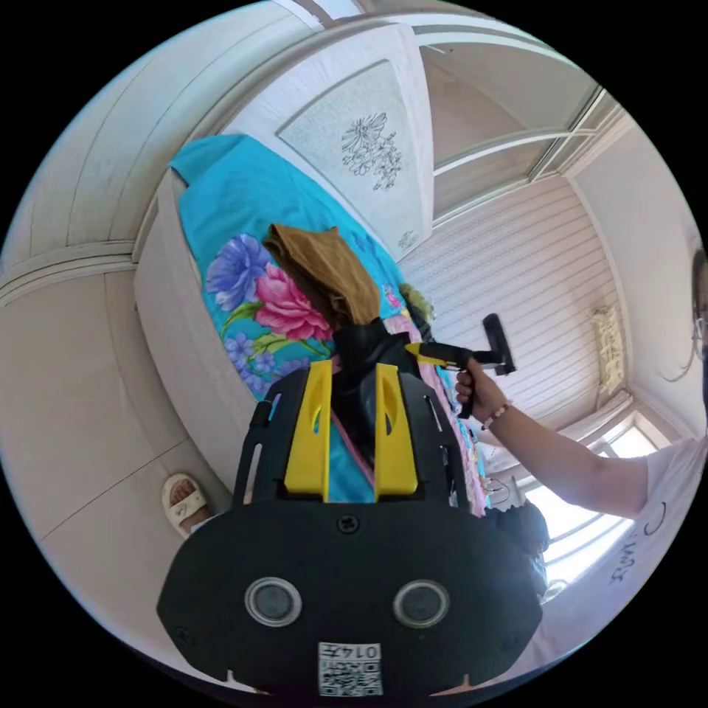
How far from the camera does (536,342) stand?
6.028 feet

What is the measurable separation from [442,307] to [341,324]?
2124 mm

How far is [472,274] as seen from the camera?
6.325ft

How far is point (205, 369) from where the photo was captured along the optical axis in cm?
28.8

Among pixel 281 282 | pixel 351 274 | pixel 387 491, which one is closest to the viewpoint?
pixel 387 491

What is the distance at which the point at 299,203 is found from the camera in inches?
16.57

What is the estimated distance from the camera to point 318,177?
22.29 inches

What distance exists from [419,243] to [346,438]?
224.6 centimetres

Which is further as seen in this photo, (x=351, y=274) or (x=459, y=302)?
(x=459, y=302)

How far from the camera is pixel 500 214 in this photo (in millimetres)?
1577

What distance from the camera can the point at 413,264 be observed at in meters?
2.108

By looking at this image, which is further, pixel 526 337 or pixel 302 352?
pixel 526 337

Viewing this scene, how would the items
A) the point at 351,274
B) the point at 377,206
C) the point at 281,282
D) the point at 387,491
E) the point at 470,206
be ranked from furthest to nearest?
the point at 470,206, the point at 377,206, the point at 351,274, the point at 281,282, the point at 387,491

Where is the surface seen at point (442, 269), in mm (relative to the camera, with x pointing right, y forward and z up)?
(927, 2031, 1009)

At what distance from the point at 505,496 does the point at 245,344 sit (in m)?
2.616

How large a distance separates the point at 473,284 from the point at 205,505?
2634 mm

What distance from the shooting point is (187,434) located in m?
0.529

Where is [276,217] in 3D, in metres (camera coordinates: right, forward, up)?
(-0.156, 0.327, 0.280)

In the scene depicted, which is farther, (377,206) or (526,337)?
(526,337)

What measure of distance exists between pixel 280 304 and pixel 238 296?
6.3 centimetres

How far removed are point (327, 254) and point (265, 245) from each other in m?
0.143

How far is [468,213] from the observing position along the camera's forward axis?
67.35 inches

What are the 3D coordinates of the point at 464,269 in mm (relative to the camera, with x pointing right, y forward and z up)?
(1164, 1940, 997)
